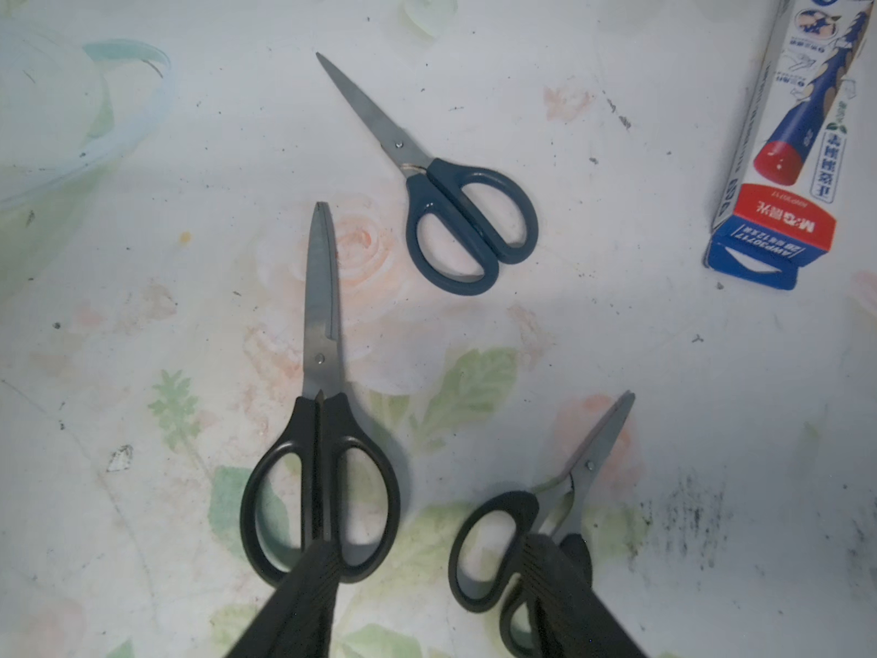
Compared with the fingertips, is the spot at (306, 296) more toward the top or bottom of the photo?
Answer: top
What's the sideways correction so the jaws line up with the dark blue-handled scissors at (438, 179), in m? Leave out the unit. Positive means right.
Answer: 0.010
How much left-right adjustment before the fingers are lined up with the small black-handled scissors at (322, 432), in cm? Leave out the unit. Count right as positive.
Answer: -4.4
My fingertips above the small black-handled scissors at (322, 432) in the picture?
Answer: no
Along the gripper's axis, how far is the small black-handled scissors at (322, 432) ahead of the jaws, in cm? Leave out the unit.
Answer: 6.9
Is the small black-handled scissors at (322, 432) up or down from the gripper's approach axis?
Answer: down
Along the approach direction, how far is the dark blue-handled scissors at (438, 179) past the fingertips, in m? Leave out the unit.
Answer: 0.149
